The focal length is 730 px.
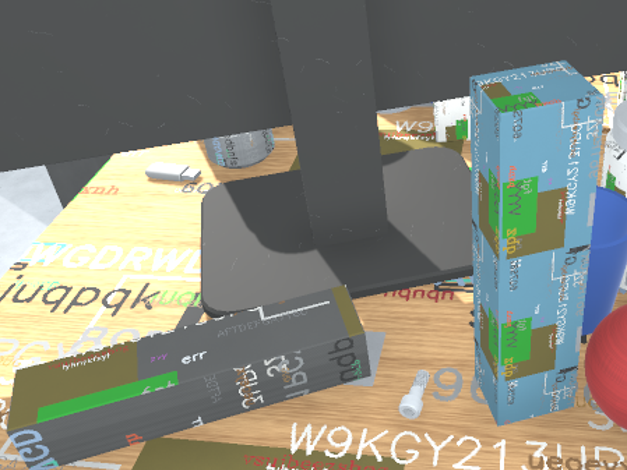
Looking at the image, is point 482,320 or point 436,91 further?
point 436,91

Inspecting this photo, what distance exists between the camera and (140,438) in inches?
16.80

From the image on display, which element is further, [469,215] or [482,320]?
[469,215]

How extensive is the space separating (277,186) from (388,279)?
6.21 inches

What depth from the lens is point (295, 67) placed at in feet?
1.494

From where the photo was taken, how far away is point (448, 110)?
2.078 feet

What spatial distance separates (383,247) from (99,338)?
7.84 inches

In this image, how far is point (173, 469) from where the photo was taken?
0.411 metres

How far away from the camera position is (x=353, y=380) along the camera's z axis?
1.440 ft

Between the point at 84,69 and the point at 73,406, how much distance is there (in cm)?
20.3

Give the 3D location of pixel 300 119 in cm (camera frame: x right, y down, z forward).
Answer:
(-0.8, -7.5, 47.6)

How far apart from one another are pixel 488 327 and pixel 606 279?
8.9cm

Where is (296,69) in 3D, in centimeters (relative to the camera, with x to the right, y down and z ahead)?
(-1.0, -10.2, 45.6)

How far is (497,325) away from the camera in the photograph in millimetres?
351

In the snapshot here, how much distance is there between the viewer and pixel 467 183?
576 mm

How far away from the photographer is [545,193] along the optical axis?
1.011 ft

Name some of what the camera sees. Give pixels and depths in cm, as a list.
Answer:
- box (531, 232): 32.0 cm
- monitor (193, 49): 47.0 cm
- plug (172, 172): 65.6 cm
